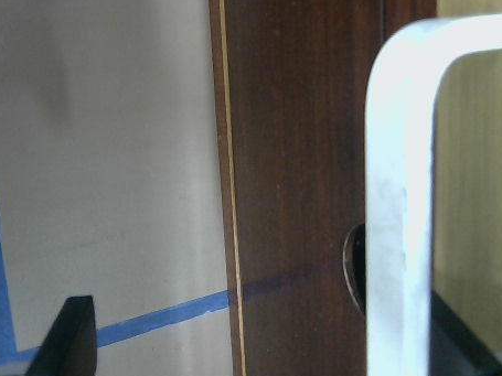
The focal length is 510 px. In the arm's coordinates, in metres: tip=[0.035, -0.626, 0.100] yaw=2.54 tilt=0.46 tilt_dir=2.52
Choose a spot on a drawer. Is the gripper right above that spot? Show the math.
Drawer: at (305, 131)
Where the gripper would land: (142, 216)
Error right in the picture ≈ 0.041 m
Error up in the picture ≈ 0.048 m
Picture right, in the arm's axes = (cos(yaw), sin(yaw)) = (cos(2.54), sin(2.54)) = (-0.824, 0.566)
Picture up, in the arm's axes = (-sin(yaw), cos(yaw)) = (-0.566, -0.824)
Move = error right × picture right + error up × picture up = 0.041 × (-0.824, 0.566) + 0.048 × (-0.566, -0.824) = (-0.061, -0.016) m
New position = tip + move = (0.035, -0.626) + (-0.061, -0.016) = (-0.026, -0.642) m
Distance to move = √((-0.061)² + (-0.016)²) = 0.063 m
Lined up (within 0.02 m)? 0.063 ≥ 0.02, so no
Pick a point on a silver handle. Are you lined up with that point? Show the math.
Silver handle: at (403, 186)
Where the gripper would land: (142, 216)
Error right in the picture ≈ 0.006 m
Error up in the picture ≈ 0.049 m
Picture right, in the arm's axes = (cos(yaw), sin(yaw)) = (cos(2.54), sin(2.54)) = (-0.824, 0.566)
Picture up, in the arm's axes = (-sin(yaw), cos(yaw)) = (-0.566, -0.824)
Move = error right × picture right + error up × picture up = 0.006 × (-0.824, 0.566) + 0.049 × (-0.566, -0.824) = (-0.033, -0.037) m
New position = tip + move = (0.035, -0.626) + (-0.033, -0.037) = (0.002, -0.663) m
Distance to move = √((-0.033)² + (-0.037)²) = 0.050 m
Lined up (within 0.02 m)? 0.050 ≥ 0.02, so no
